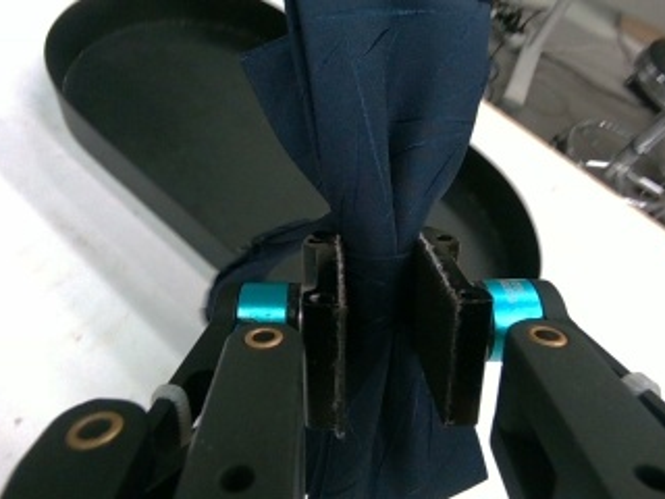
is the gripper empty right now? no, it's got a piece of dark blue cloth between its jaws.
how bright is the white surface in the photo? it's very bright, and looks washed out in places.
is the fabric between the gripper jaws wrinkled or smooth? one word wrinkled
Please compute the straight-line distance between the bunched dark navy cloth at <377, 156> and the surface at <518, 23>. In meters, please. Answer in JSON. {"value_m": 2.027}
